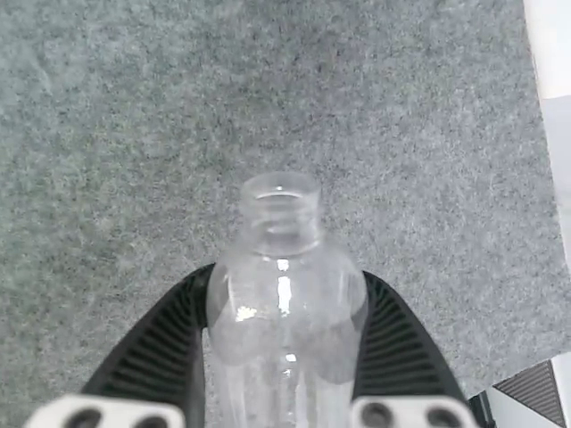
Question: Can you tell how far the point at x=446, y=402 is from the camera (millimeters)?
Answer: 78 millimeters.

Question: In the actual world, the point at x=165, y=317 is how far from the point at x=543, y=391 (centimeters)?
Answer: 106.9 centimeters.

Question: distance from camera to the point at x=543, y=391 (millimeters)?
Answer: 908 millimeters.

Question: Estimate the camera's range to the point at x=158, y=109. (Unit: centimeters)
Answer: 22.7 centimeters.

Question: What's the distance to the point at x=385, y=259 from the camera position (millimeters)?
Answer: 279 millimeters.

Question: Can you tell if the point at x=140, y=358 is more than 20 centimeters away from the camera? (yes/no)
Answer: No.

